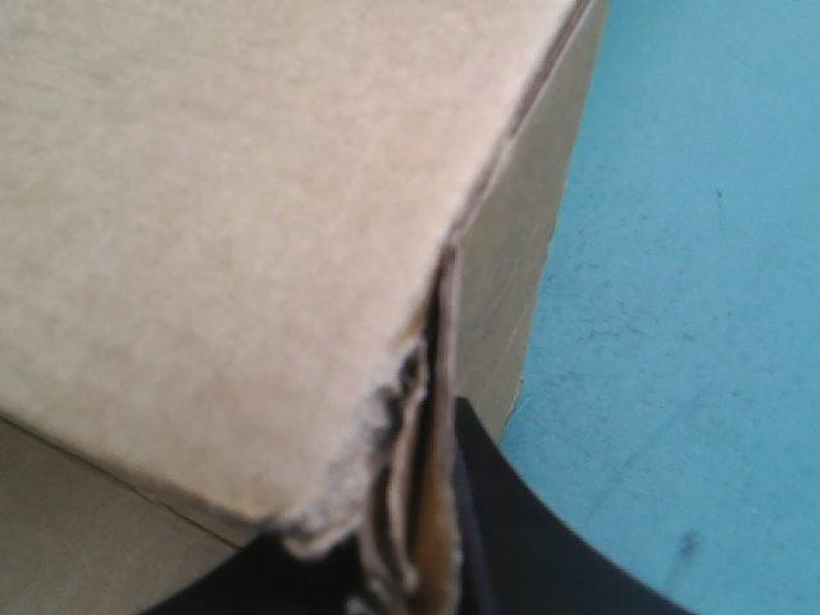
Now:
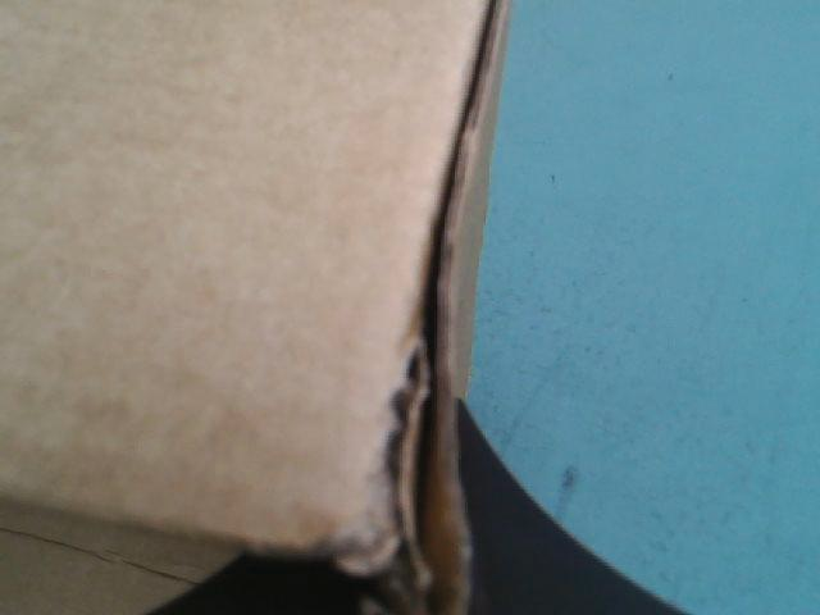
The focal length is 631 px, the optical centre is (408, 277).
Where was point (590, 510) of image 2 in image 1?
[710, 591]
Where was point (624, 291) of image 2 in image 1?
[793, 335]
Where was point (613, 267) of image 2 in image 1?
[782, 304]
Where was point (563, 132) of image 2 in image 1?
[739, 147]
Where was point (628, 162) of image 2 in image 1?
[817, 190]
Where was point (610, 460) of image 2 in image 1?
[746, 535]
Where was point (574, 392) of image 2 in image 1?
[711, 442]
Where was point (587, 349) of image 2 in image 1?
[735, 393]
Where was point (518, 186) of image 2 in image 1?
[675, 196]
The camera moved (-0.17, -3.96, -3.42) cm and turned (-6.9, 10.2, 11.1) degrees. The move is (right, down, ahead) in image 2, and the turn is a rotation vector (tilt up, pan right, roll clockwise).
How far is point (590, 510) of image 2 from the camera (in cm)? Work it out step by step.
Same point in image 1: (710, 591)
Lens distortion: small
Without the rotation = (710, 591) rotated by (6.9, -10.2, -11.1) degrees = (613, 438)
Shift in y = 438 - 510 = -72 px
Pixels from centre = 438 - 277 = 161 px
Depth = (focal length * move down - pixels from centre * move ahead) / shift = (631 * (-3.96) - 161 * (-3.42)) / (-72) = (-2498.76 - (-550.62)) / (-72) = -1948.14 / (-72) = 27.1 cm
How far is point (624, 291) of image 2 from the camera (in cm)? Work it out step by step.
Same point in image 1: (793, 335)
Lens distortion: small
Without the rotation = (793, 335) rotated by (6.9, -10.2, -11.1) degrees = (650, 199)
Shift in y = 199 - 291 = -92 px
Pixels from centre = 199 - 277 = -78 px
Depth = (focal length * move down - pixels from centre * move ahead) / shift = (631 * (-3.96) - (-78) * (-3.42)) / (-92) = (-2498.76 - 266.76) / (-92) = -2765.52 / (-92) = 30.1 cm
